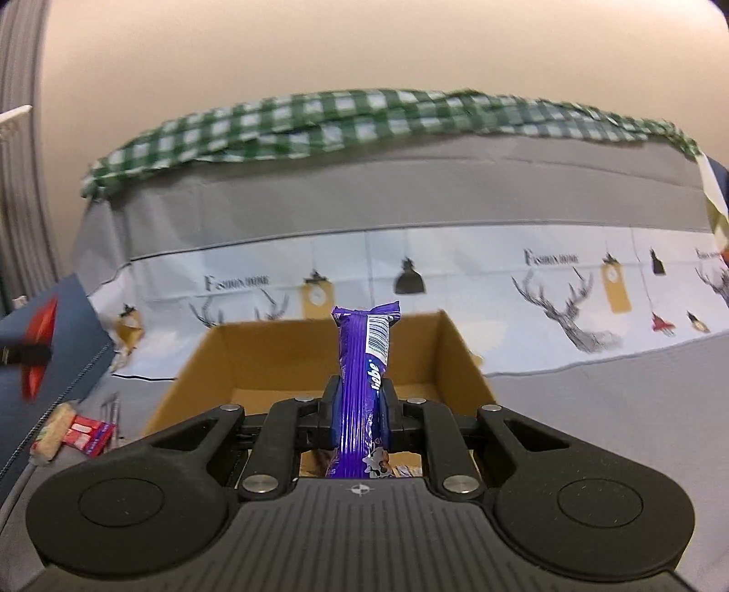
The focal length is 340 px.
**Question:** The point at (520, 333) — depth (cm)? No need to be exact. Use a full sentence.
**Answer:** The point at (520, 333) appears at a camera distance of 55cm.

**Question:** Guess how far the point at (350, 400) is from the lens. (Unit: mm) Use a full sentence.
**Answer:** Along the camera's viewing axis, the point at (350, 400) is 124mm out.

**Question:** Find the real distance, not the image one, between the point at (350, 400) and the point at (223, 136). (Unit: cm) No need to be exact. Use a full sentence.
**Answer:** Between the point at (350, 400) and the point at (223, 136), the distance is 62cm.

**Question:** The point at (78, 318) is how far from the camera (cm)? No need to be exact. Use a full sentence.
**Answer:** From the viewpoint of this photo, the point at (78, 318) is 46cm away.

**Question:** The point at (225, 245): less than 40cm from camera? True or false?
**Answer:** false

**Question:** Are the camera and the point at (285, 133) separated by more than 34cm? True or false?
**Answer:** true

